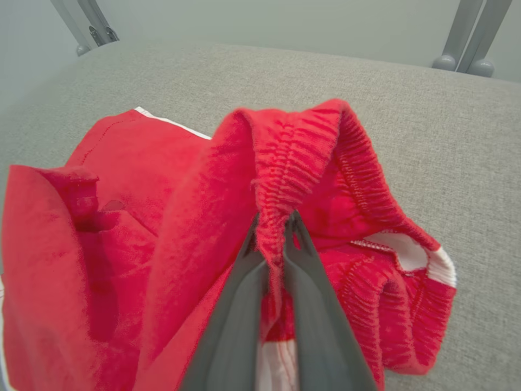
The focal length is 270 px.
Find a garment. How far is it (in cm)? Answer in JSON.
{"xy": [126, 223], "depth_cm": 17.9}
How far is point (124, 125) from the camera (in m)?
0.248
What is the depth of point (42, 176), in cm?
14.7
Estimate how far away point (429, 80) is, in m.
0.268
